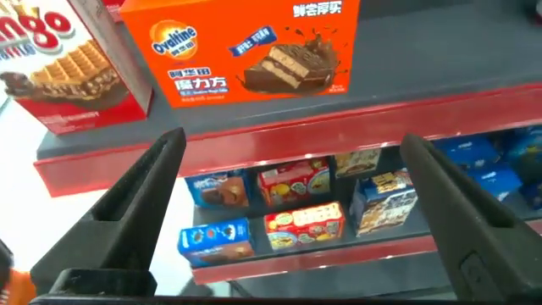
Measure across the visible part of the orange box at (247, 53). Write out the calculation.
Real size ≈ 15.0 cm
Edge pixels: (142, 53), (352, 53)
Size in pixels = 352 − 142 = 210 px
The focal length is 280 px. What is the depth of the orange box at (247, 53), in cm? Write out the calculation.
Depth = focal length × real size ÷ size in pixels = 280 × 15.0 ÷ 210 = 20.0 cm
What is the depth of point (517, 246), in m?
0.07
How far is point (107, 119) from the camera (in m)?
0.24
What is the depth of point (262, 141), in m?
0.23
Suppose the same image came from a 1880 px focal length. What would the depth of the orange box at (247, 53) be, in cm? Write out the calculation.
Depth = focal length × real size ÷ size in pixels = 1880 × 15.0 ÷ 210 = 134.3 cm
